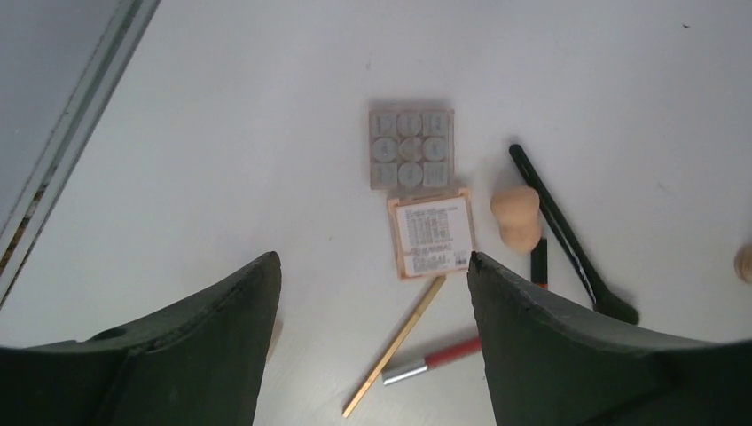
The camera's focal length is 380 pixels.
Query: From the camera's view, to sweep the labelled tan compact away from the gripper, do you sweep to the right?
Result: yes
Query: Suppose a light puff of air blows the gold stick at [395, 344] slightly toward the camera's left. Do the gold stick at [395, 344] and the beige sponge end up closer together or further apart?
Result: further apart
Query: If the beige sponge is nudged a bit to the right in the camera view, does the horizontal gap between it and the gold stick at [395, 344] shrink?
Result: no
